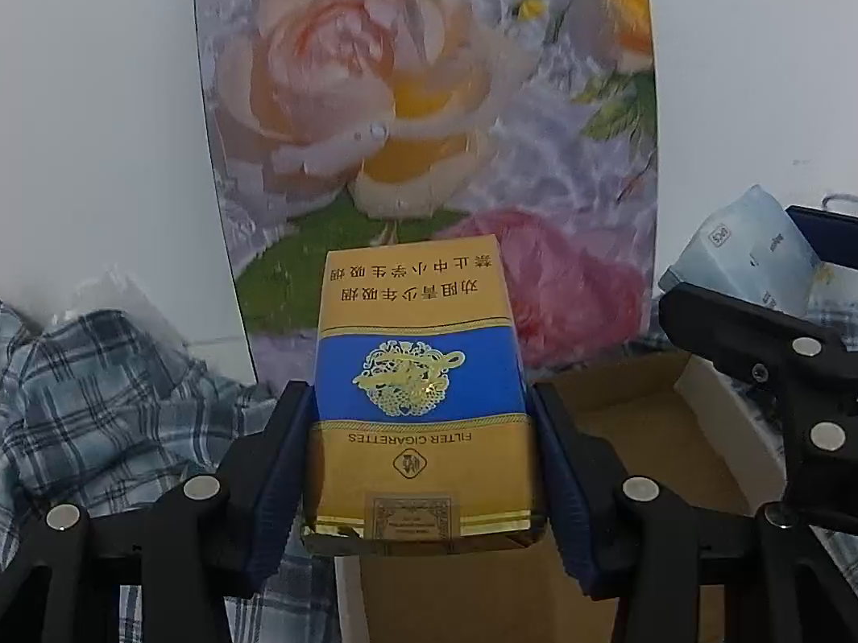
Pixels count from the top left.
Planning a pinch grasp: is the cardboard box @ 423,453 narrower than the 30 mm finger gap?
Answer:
No
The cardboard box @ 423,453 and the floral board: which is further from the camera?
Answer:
Farther: the floral board
